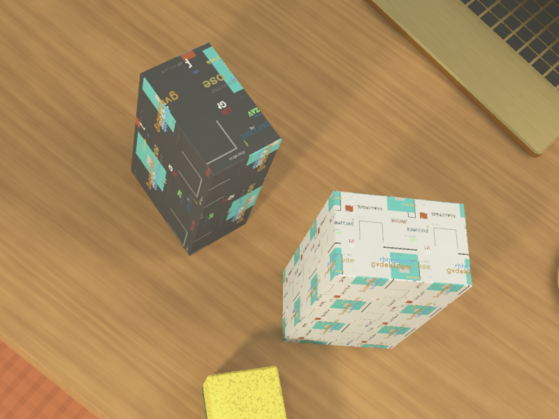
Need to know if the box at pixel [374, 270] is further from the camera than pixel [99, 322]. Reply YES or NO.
NO.
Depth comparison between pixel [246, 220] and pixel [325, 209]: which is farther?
pixel [246, 220]
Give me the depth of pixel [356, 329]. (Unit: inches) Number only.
25.7
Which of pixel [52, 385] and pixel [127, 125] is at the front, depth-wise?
pixel [127, 125]
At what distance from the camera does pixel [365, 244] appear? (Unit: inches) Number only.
21.8
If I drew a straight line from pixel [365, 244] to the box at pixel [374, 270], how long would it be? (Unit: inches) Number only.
0.8
